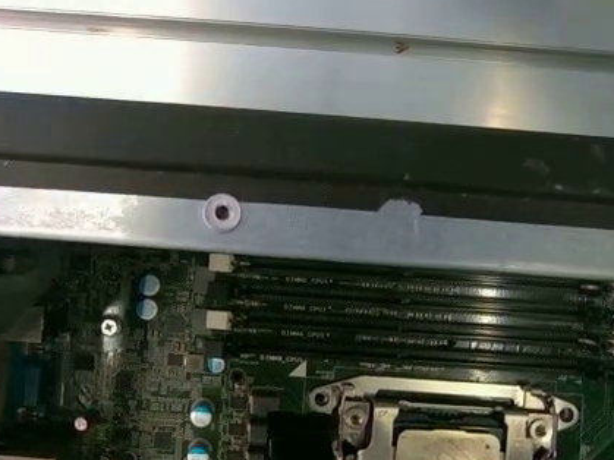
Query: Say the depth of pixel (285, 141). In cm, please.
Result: About 7.4 centimeters
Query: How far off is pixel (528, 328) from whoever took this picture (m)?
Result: About 0.229 meters
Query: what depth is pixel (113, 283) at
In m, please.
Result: About 0.218 meters
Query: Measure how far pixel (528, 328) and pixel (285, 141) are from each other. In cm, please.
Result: About 18.4 centimeters
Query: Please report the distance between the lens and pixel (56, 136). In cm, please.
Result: About 7.2 centimeters
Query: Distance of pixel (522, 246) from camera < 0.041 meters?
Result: No
